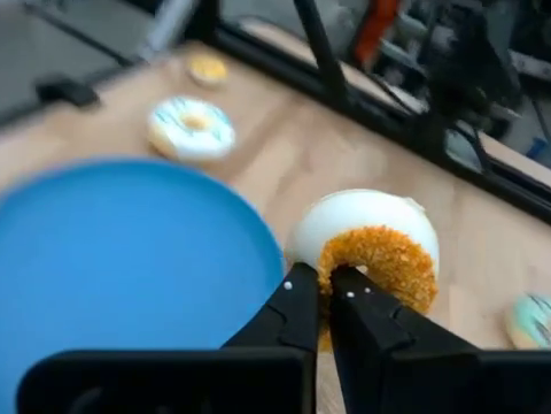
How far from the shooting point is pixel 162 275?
260mm

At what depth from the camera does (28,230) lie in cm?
24.6

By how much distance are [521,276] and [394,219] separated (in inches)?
15.62

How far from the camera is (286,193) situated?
1.240 ft

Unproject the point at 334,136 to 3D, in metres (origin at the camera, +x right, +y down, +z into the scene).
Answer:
(0.078, -0.092, 0.488)

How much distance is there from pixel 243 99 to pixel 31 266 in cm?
31.9

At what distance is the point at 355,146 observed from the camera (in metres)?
0.486

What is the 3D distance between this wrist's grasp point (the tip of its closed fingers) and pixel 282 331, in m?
0.047

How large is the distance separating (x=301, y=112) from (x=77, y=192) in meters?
0.315

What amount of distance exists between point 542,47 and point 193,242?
1.028 ft

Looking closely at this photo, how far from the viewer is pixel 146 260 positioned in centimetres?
26.4

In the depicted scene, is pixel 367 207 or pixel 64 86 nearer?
pixel 367 207

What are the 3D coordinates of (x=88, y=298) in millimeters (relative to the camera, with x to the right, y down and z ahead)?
(-116, 57, 235)

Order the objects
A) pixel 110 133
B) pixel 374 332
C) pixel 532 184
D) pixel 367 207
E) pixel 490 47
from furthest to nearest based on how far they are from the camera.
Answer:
pixel 532 184, pixel 110 133, pixel 490 47, pixel 367 207, pixel 374 332

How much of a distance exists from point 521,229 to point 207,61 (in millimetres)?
462

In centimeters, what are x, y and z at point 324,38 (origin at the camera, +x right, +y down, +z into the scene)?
(6.5, -22.1, 49.1)

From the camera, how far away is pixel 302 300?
7.6 cm

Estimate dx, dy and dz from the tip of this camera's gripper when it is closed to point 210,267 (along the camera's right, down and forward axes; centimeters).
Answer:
(-6.1, 2.4, 16.3)

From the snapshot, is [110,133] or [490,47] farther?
[110,133]

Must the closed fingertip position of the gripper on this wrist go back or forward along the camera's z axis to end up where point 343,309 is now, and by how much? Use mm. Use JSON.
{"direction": "back", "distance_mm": 26}

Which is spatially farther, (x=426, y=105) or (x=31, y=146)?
(x=426, y=105)

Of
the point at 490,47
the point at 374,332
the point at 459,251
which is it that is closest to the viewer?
the point at 374,332

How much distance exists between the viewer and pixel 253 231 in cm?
28.6

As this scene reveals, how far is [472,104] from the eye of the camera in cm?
45.9

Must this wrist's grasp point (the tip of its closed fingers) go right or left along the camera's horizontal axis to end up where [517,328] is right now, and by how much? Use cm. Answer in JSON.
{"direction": "right", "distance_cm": 20.4}

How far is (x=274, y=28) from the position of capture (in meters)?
0.654

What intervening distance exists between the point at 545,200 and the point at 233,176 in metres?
0.449
